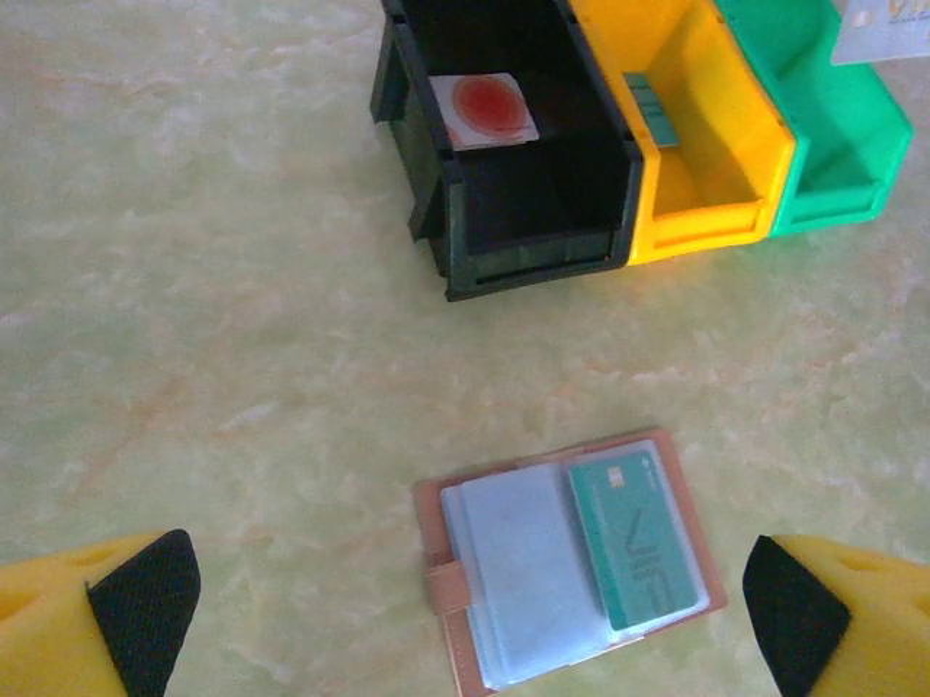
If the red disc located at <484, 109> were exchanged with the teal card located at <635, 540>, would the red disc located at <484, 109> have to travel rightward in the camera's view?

yes

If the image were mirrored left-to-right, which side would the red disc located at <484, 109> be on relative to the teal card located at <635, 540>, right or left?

right

